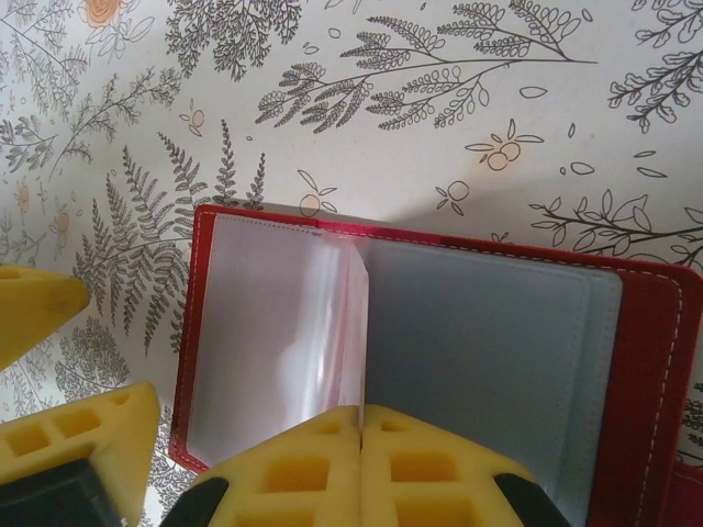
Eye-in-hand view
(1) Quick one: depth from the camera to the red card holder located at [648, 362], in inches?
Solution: 3.6 inches
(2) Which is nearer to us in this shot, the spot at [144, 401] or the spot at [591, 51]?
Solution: The spot at [591, 51]
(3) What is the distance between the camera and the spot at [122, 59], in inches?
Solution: 8.4 inches
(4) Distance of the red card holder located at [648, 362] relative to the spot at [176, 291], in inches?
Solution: 6.7 inches
